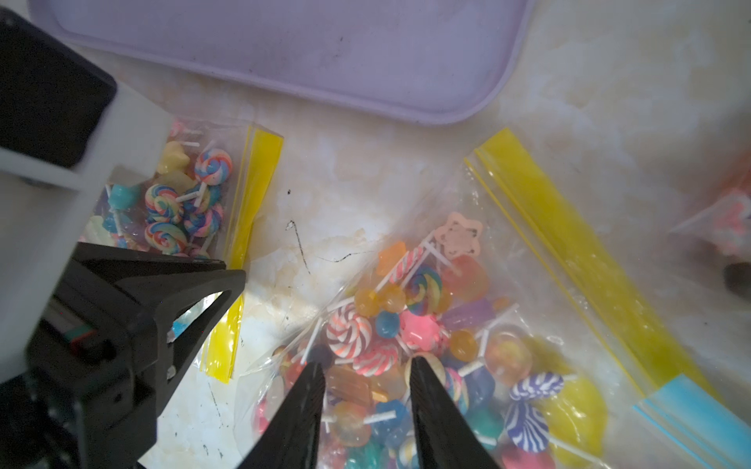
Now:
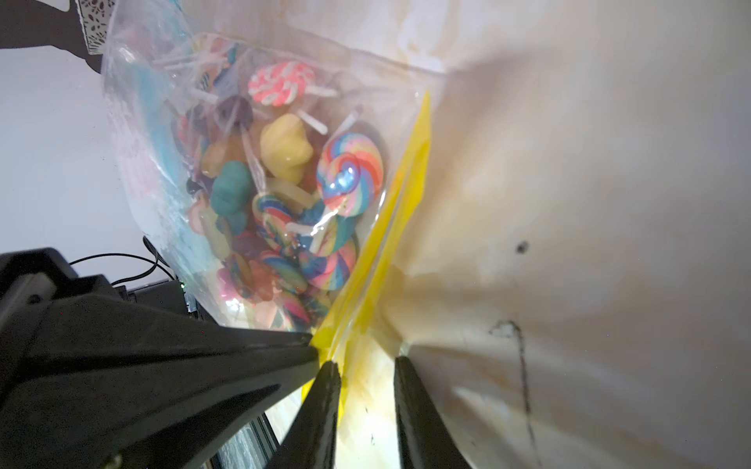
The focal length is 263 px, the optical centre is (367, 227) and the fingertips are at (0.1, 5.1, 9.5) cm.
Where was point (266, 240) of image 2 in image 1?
[155, 219]
